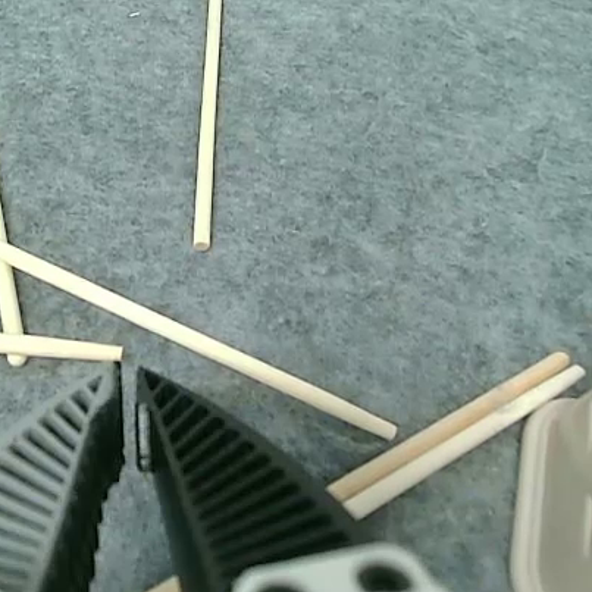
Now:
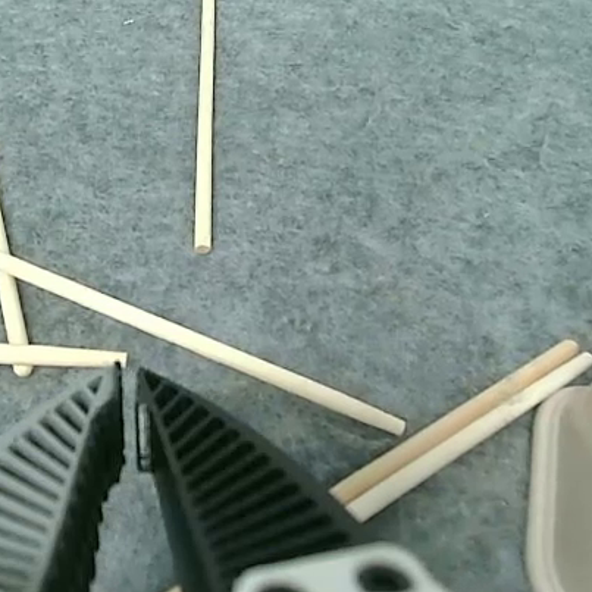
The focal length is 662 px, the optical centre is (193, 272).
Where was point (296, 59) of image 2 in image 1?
[300, 60]
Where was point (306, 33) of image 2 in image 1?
[311, 34]
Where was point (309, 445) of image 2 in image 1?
[300, 446]
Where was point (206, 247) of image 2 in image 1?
[205, 244]
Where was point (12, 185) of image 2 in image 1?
[12, 173]
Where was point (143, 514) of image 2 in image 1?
[132, 509]
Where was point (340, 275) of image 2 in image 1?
[336, 278]
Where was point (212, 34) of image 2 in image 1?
[218, 31]
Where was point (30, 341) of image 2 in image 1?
[25, 331]
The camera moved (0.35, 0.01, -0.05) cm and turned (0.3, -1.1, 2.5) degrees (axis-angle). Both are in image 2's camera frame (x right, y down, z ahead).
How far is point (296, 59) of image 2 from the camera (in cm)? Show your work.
Same point in image 1: (300, 60)
Lens distortion: small
Corrected for the turn = (300, 60) rotated by (-0.3, 1.1, -2.5) degrees = (304, 58)
Parallax in x = 304 - 296 = 8 px, too small to triangulate
Depth by eye ≈ 27.6 cm
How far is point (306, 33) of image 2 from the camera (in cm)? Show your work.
Same point in image 1: (311, 34)
Lens distortion: small
Corrected for the turn = (311, 34) rotated by (-0.3, 1.1, -2.5) degrees = (313, 32)
Parallax in x = 313 - 306 = 7 px, too small to triangulate
Depth by eye ≈ 28.5 cm
